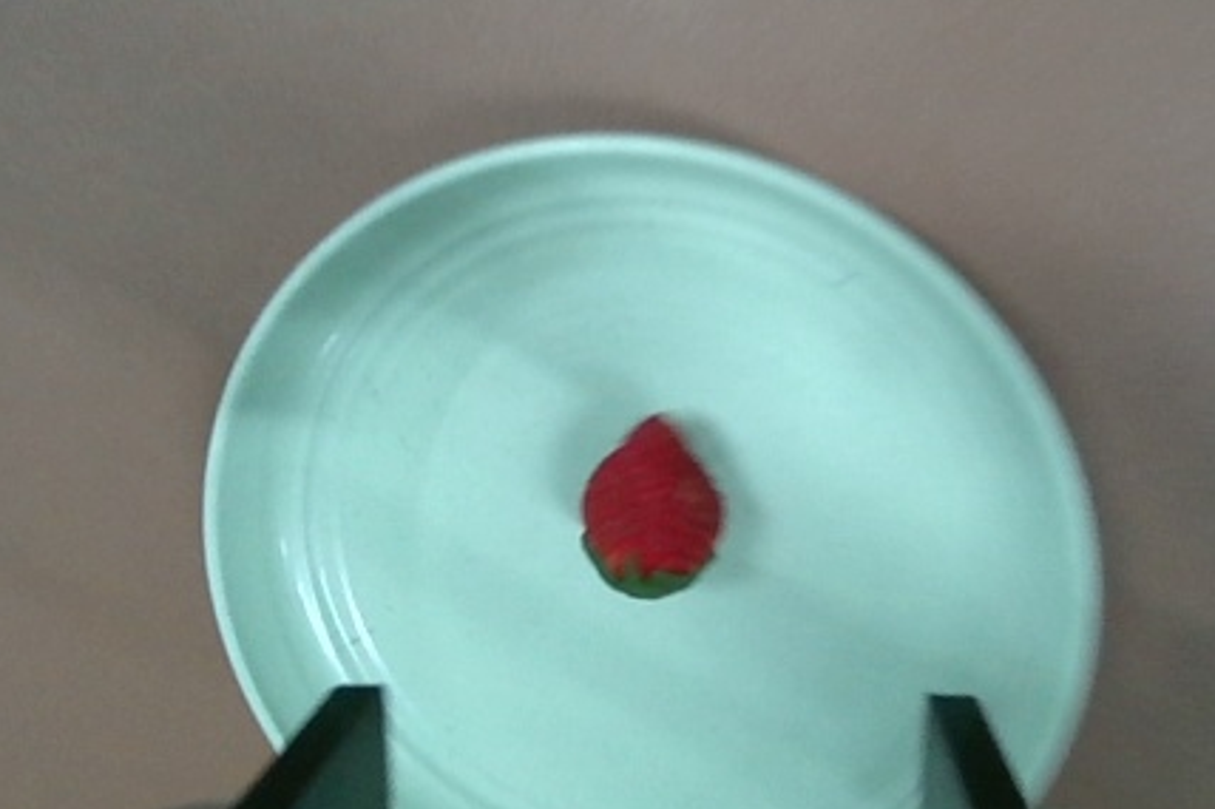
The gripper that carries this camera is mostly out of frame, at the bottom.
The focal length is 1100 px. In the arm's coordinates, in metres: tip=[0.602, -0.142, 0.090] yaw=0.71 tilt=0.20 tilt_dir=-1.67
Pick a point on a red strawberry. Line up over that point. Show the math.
Red strawberry: at (648, 498)
Going straight down, the gripper lands at: (738, 533)
Offset right in the picture ~ -0.015 m
Offset up in the picture ~ 0.017 m
Picture right, in the arm's axes = (cos(yaw), sin(yaw)) = (cos(0.71), sin(0.71)) = (0.758, 0.652)
Picture up, in the arm's axes = (-sin(yaw), cos(yaw)) = (-0.652, 0.758)
Move = offset right * picture right + offset up * picture up = -0.015 * (0.758, 0.652) + 0.017 * (-0.652, 0.758) = (-0.022, 0.003) m
Target = tip + move = (0.602, -0.142) + (-0.022, 0.003) = (0.580, -0.139) m
Length of the move = sqrt((-0.022)**2 + 0.003**2) = 0.022 m
Lined up already (within 0.02 m)? 0.022 >= 0.02, so no
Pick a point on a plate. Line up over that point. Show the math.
Plate: at (654, 784)
Going straight down, the gripper lands at: (738, 533)
Offset right in the picture ~ -0.023 m
Offset up in the picture ~ -0.068 m
Picture right, in the arm's axes = (cos(yaw), sin(yaw)) = (cos(0.71), sin(0.71)) = (0.758, 0.652)
Picture up, in the arm's axes = (-sin(yaw), cos(yaw)) = (-0.652, 0.758)
Move = offset right * picture right + offset up * picture up = -0.023 * (0.758, 0.652) + (-0.068) * (-0.652, 0.758) = (0.027, -0.067) m
Target = tip + move = (0.602, -0.142) + (0.027, -0.067) = (0.629, -0.209) m
Length of the move = sqrt(0.027**2 + (-0.067)**2) = 0.072 m
Lined up already (within 0.02 m)? 0.072 >= 0.02, so no
